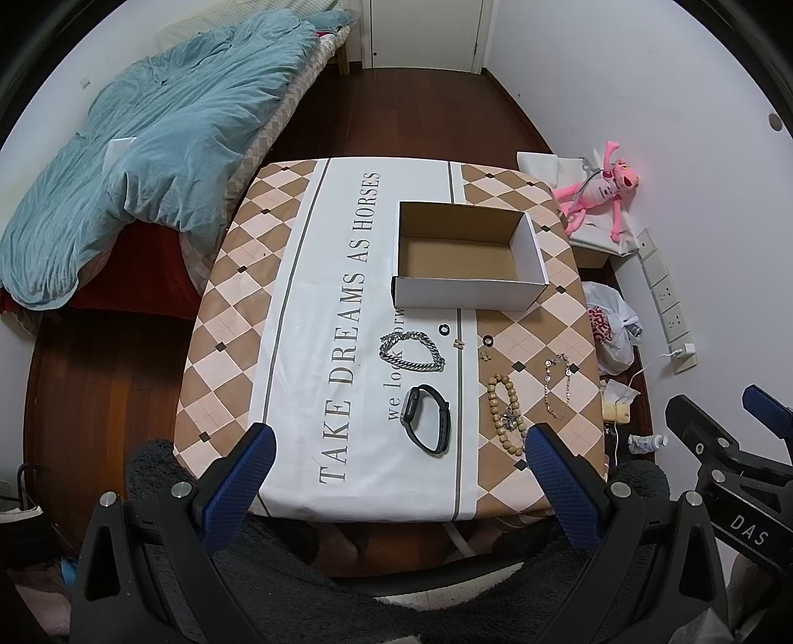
Query: When you look at this picture and think about how far things are from the camera, which would you say is nearer, the cardboard box or the black smartwatch? Use a full sentence.
Result: In the comparison between the cardboard box and the black smartwatch, the closer to the camera is the black smartwatch.
Query: To pick up the black smartwatch, how wide is it across, in inches? Use a full sentence.
Result: The physical width of the black smartwatch comes out to 2.2 in.
